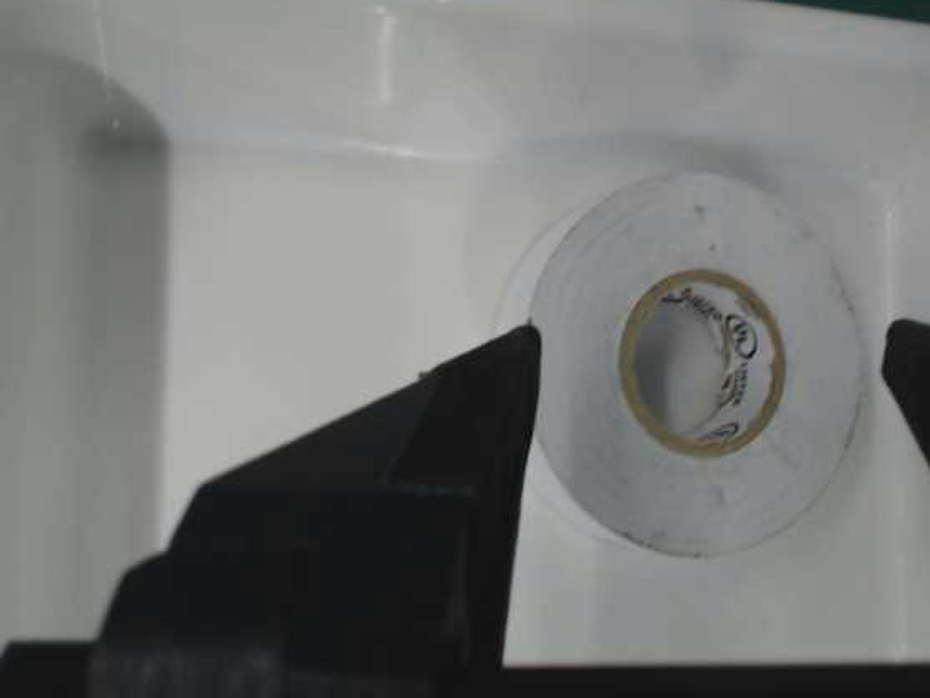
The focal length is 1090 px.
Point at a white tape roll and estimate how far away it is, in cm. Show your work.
Position in the image: (698, 401)
Opposite edges: (689, 174), (705, 554)
Size in pixels = sqrt((705 - 689)^2 + (554 - 174)^2) = 380 px
True size ≈ 7.4 cm
Depth = focal length * true size / size in pixels = 1090 * 7.4 / 380 = 21.2 cm
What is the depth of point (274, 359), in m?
0.211
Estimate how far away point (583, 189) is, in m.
0.236
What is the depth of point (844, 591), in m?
0.246
